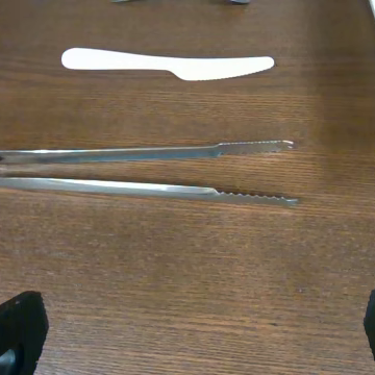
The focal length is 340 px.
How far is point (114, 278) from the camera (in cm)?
19.9
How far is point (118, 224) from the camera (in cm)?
21.4
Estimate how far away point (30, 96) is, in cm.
27.3
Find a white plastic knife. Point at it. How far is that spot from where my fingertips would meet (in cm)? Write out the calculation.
Where the fingertips would meet: at (205, 308), depth ~ 9.5 cm
White plastic knife: at (166, 64), depth ~ 27.2 cm
Ahead = object depth - fingertip depth = 27.2 - 9.5 = 17.7 cm
Right of the fingertips ~ -3.4 cm
Down from the fingertips ~ -13.3 cm
Distance = sqrt(ahead**2 + right**2 + down**2) = sqrt(17.7**2 + (-3.4)**2 + (-13.3)**2) = 22.4 cm
